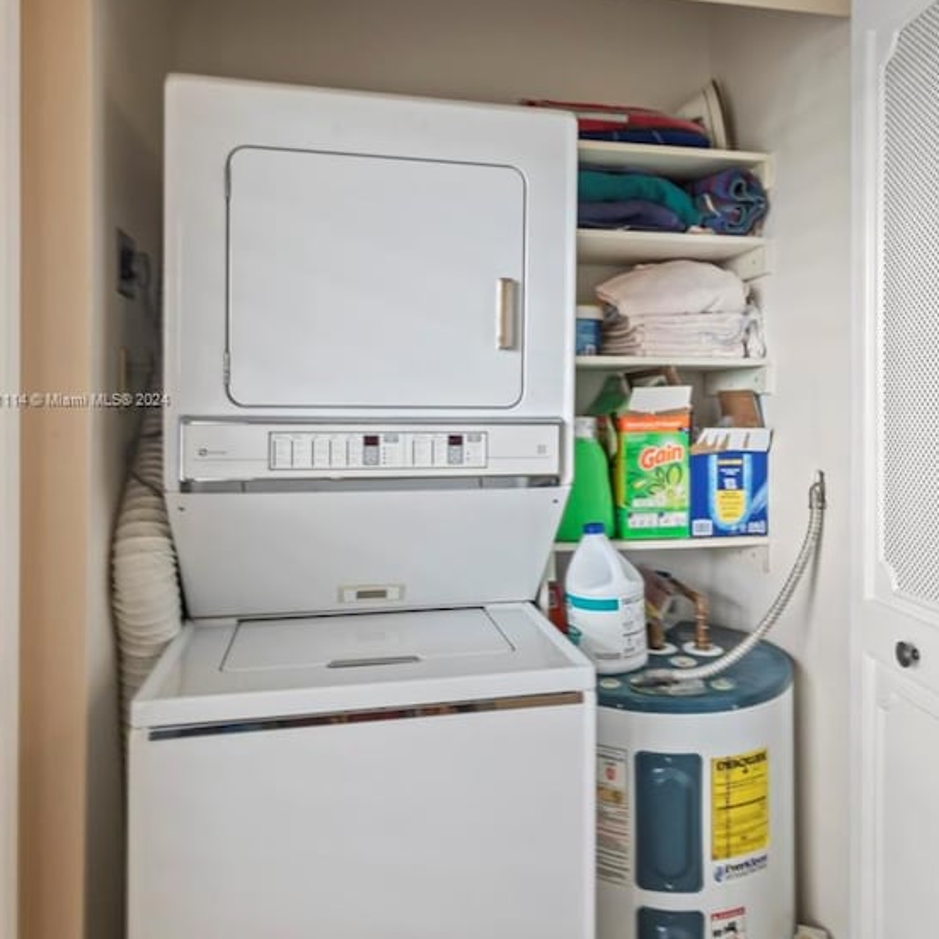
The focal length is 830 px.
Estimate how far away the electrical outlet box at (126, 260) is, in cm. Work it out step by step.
Opposite edges: (126, 233), (126, 298)
Physical span ~ 13.8 cm
Span in the image = 298 - 233 = 65 px
Distance from the camera = focal length * physical span / span in the image = 830 * 13.8 / 65 = 176.2 cm
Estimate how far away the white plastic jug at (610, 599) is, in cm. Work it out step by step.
Opposite edges: (597, 524), (608, 675)
Physical span ~ 34.8 cm
Span in the image = sqrt((608 - 597)**2 + (675 - 524)**2) = 151 px
Distance from the camera = focal length * physical span / span in the image = 830 * 34.8 / 151 = 191.3 cm
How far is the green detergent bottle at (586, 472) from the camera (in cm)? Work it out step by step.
Opposite edges: (591, 417), (572, 544)
Physical span ~ 32.8 cm
Span in the image = sqrt((591 - 572)**2 + (544 - 417)**2) = 128 px
Distance from the camera = focal length * physical span / span in the image = 830 * 32.8 / 128 = 212.7 cm
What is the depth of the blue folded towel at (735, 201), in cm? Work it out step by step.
Opposite edges: (693, 201), (769, 201)
Physical span ~ 20.1 cm
Span in the image = 769 - 693 = 76 px
Distance from the camera = focal length * physical span / span in the image = 830 * 20.1 / 76 = 219.5 cm
